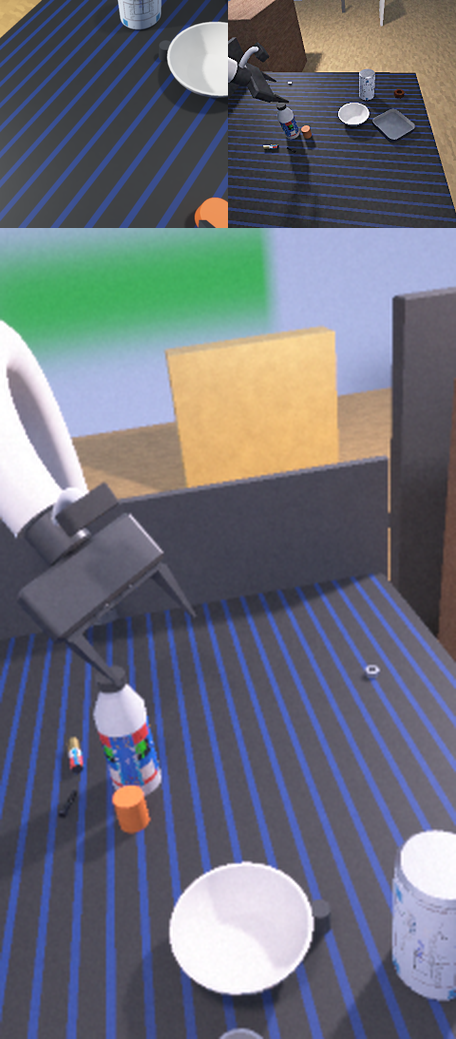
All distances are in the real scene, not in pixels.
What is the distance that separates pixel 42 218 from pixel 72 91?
0.178 meters

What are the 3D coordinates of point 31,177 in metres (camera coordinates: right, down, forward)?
(-0.106, 0.080, 0.327)

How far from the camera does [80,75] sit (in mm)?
394

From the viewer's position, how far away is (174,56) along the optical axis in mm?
358

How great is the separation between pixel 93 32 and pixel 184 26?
145 millimetres

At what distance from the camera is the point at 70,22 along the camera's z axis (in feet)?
1.486

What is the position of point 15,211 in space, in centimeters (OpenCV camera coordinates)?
(-11.9, 11.8, 30.9)

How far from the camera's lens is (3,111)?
382 millimetres

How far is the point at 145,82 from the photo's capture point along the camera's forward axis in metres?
0.373

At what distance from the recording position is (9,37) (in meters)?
0.456

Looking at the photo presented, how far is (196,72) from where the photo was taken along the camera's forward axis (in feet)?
1.195

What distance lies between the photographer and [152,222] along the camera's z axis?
285 millimetres

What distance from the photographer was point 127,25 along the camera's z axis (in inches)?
16.55

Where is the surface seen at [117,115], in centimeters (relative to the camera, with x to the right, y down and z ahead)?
(0.4, 0.2, 35.3)
